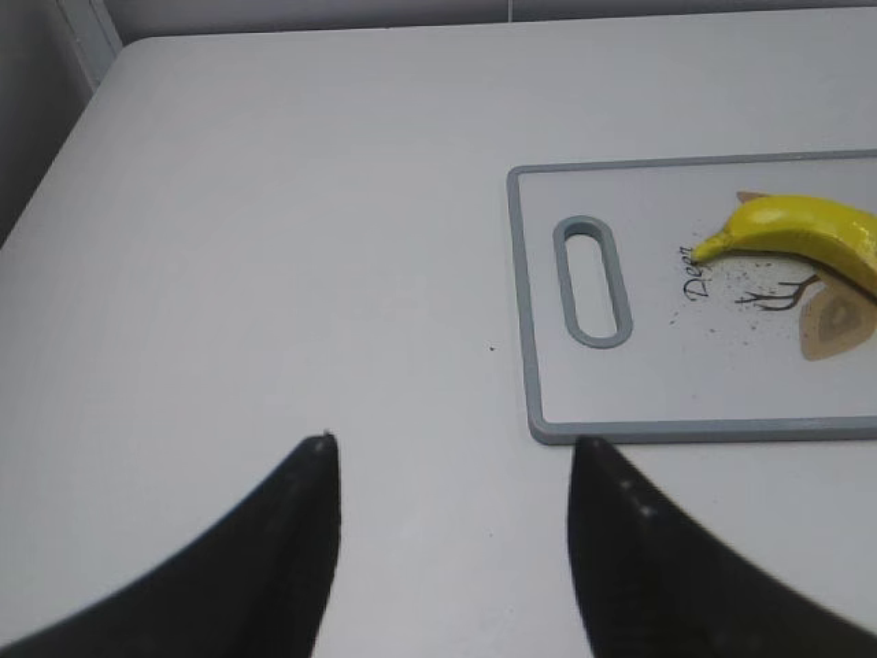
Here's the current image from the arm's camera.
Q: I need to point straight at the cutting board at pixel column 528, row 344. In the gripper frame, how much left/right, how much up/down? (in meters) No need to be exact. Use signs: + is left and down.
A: (-0.05, 0.09)
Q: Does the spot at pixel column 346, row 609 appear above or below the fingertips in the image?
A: below
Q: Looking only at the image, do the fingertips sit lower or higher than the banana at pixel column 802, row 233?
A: lower
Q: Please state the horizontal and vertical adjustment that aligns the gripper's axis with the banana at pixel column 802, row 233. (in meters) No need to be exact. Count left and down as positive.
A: (-0.22, 0.03)
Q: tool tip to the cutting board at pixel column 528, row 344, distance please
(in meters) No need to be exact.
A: 0.29
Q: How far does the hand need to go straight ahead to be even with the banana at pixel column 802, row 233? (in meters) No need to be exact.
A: 0.31
